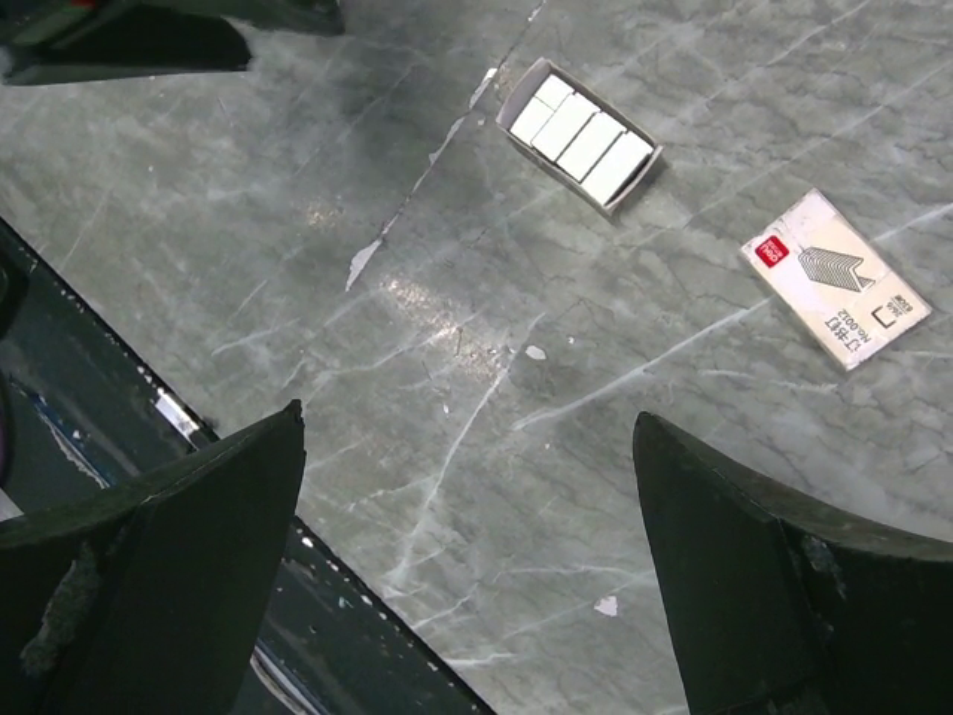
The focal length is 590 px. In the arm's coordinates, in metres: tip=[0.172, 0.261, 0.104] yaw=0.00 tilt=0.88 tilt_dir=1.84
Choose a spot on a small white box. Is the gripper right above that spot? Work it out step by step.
Small white box: at (603, 130)
Where the gripper would land: (549, 390)
Gap right in the image ≈ 0.023 m
Gap up in the image ≈ 0.098 m
Image right, in the arm's axes = (cos(yaw), sin(yaw)) = (cos(0.00), sin(0.00)) = (1.000, 0.000)
Image up, in the arm's axes = (-sin(yaw), cos(yaw)) = (0.000, 1.000)
Move = gap right × image right + gap up × image up = 0.023 × (1.000, 0.000) + 0.098 × (0.000, 1.000) = (0.023, 0.098) m
Target = tip + move = (0.172, 0.261) + (0.023, 0.098) = (0.195, 0.359) m
Distance to move = √(0.023² + 0.098²) = 0.101 m
Lined up (within 0.02 m)? 0.101 ≥ 0.02, so no
